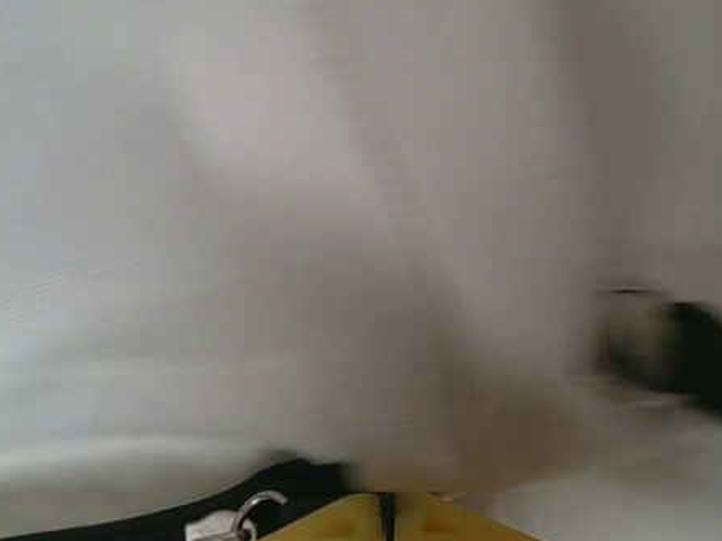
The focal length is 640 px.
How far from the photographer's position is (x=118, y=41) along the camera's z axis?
116 millimetres

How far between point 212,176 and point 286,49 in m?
0.026

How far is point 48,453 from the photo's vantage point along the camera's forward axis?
0.418 ft

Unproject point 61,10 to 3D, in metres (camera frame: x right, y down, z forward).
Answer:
(-0.054, -0.047, 0.117)

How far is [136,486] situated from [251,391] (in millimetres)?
30

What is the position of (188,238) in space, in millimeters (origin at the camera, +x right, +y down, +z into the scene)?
(-32, -6, 120)

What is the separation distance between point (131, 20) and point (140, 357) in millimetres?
62

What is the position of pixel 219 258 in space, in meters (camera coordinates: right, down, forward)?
(-0.026, -0.002, 0.120)

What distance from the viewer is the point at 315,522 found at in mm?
80

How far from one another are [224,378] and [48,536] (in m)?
0.048

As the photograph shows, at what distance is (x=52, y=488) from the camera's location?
0.126 metres

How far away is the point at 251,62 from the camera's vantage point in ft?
0.371

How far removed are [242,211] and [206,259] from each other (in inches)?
0.46

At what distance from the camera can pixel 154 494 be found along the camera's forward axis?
12.4 cm

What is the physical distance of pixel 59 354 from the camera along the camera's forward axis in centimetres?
12.5

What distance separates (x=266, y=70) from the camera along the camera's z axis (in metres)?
0.113

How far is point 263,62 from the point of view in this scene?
113mm

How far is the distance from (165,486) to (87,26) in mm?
87
